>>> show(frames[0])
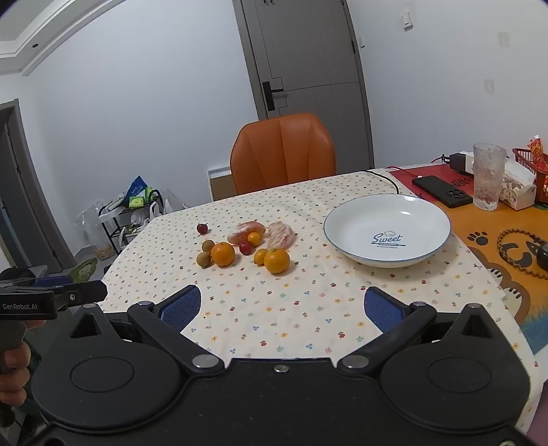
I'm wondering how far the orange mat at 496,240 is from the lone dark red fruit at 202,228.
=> About 0.593 m
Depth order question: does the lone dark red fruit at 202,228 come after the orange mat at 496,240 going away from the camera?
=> Yes
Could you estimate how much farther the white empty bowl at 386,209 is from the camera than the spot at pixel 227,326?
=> About 0.138 m
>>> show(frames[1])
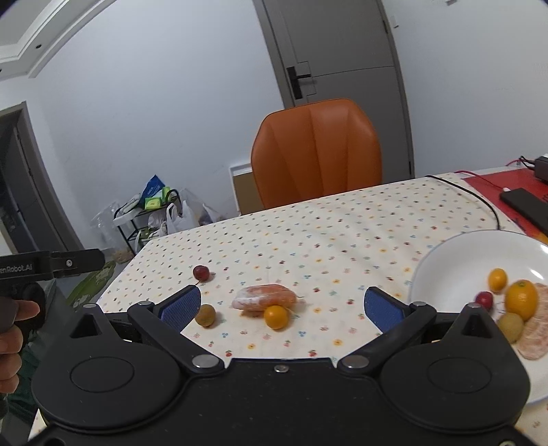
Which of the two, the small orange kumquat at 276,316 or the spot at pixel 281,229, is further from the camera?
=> The spot at pixel 281,229
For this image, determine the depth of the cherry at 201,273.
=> About 0.361 m
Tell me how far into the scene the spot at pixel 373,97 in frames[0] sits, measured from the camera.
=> About 1.668 m
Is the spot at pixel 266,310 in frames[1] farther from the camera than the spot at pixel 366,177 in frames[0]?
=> No
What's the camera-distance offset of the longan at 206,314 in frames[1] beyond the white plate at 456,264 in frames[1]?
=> About 0.052 m
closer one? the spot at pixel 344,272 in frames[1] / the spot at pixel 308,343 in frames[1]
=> The spot at pixel 308,343 in frames[1]
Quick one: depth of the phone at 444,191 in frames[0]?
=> About 0.494 m
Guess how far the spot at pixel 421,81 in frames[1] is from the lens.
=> About 1.212 m
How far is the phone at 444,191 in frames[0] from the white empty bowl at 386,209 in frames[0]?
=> About 0.187 m
